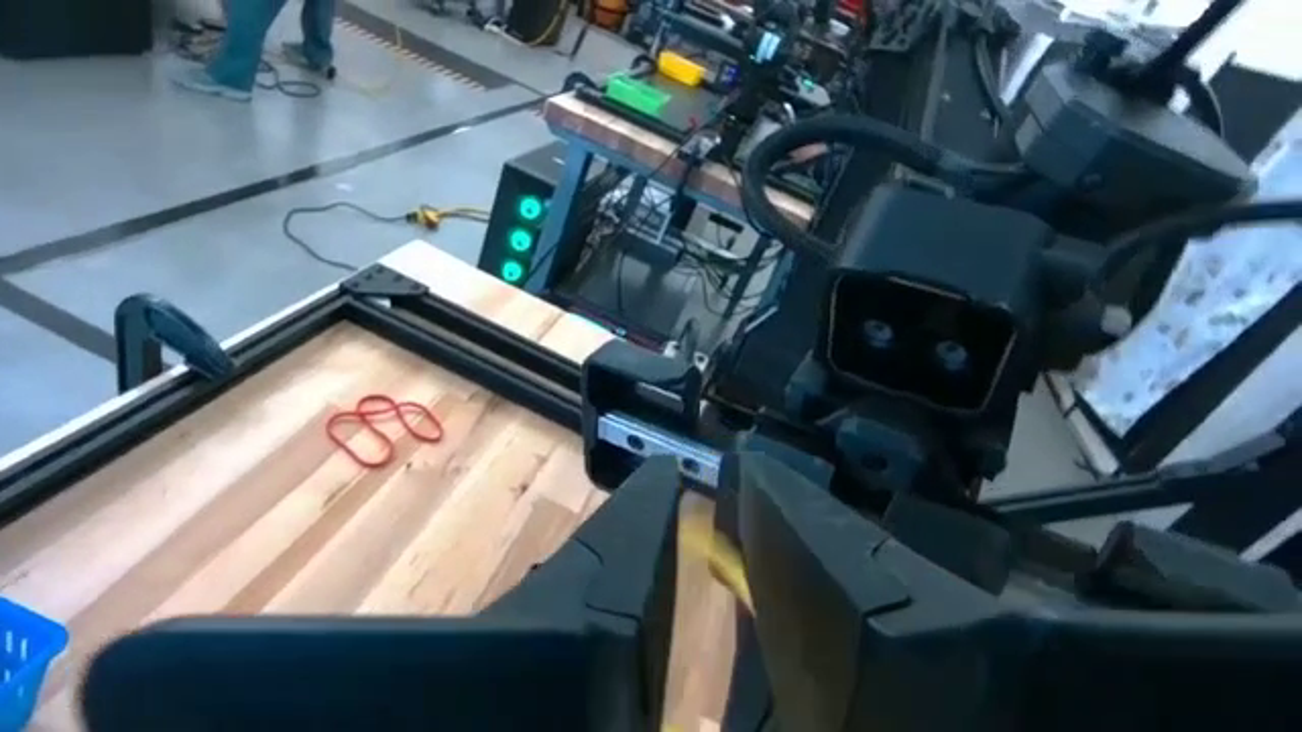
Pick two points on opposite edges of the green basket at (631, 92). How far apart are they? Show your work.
Real span ≈ 16.1 cm
Edges: (606, 82), (664, 106)
Span in the image = √((664 - 606)² + (106 - 82)²) = 63 px
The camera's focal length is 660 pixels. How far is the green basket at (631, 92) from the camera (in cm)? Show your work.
Distance = focal length · real span / span in the image = 660 · 16.1 / 63 = 168.7 cm
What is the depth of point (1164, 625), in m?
0.04
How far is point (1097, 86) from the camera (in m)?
0.18
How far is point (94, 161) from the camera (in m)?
2.16
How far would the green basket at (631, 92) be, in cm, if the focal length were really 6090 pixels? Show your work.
Distance = focal length · real span / span in the image = 6090 · 16.1 / 63 = 1556.3 cm
